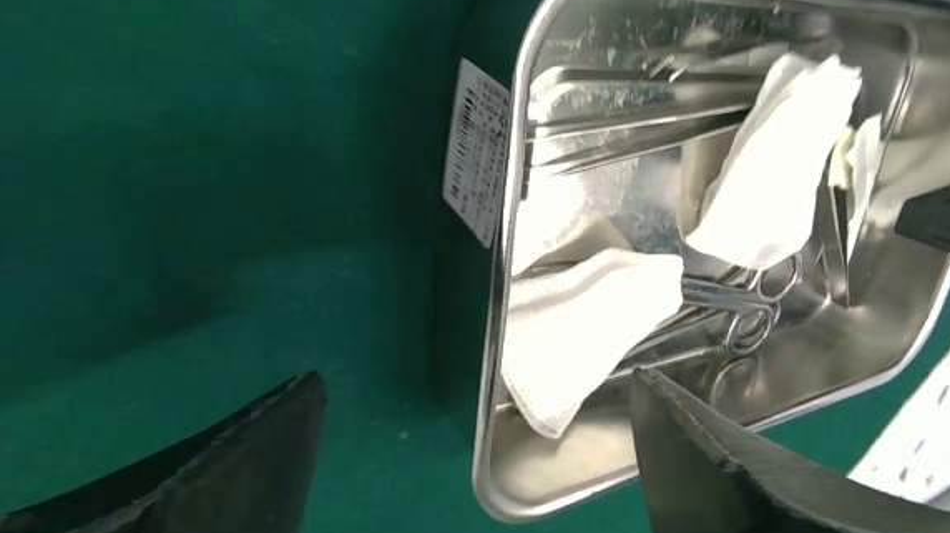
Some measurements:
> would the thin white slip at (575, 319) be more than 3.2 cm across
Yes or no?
yes
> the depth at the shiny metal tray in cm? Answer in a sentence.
It's 27.6 cm away.
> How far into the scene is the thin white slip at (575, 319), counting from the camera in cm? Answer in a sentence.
The depth is 21.8 cm.
